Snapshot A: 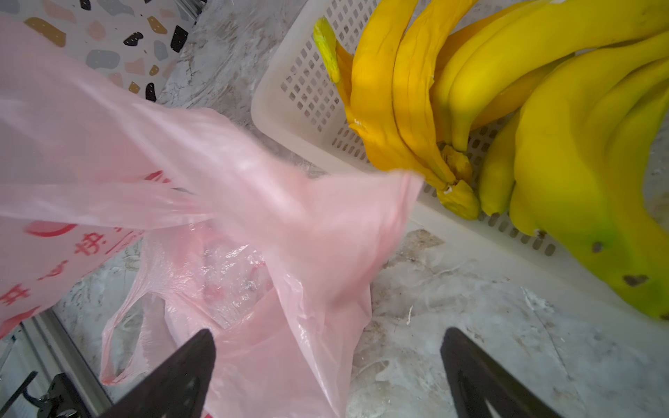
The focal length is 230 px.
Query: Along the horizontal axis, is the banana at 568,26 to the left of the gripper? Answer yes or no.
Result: no
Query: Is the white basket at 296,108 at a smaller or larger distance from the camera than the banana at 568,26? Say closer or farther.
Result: farther
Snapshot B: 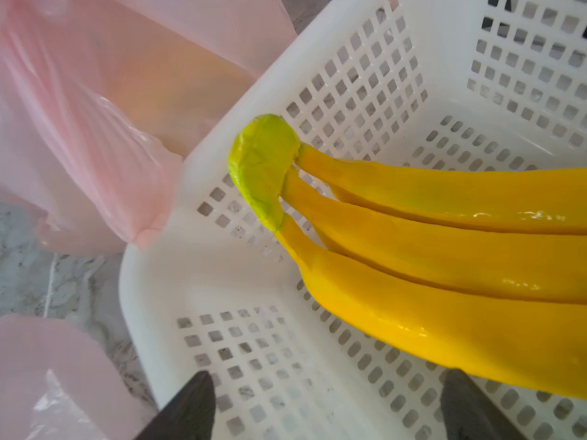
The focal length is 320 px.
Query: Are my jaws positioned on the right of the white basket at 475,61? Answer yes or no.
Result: no
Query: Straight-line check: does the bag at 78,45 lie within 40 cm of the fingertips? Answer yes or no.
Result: yes
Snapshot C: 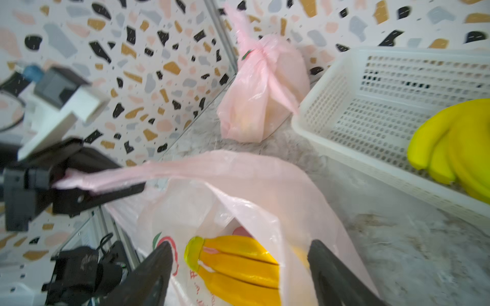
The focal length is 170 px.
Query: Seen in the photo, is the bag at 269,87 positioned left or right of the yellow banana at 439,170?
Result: left
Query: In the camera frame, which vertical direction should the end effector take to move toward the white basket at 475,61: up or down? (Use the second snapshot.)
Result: up
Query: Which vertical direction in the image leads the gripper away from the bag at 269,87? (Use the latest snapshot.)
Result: down
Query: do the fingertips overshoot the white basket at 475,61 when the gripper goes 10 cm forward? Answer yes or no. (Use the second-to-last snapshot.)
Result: no
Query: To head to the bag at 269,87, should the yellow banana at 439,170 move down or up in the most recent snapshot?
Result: up
